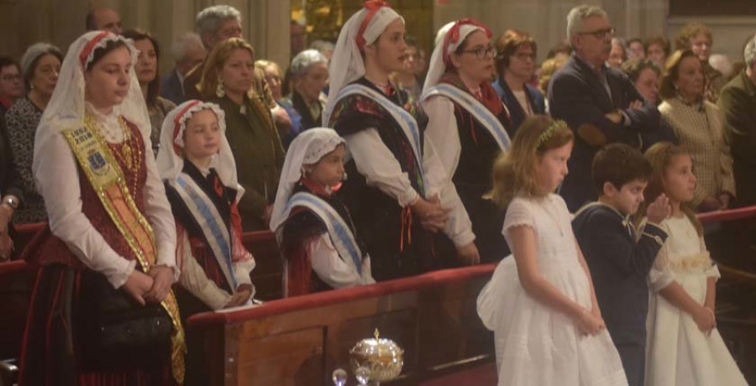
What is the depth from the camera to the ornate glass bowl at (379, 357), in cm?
577.3
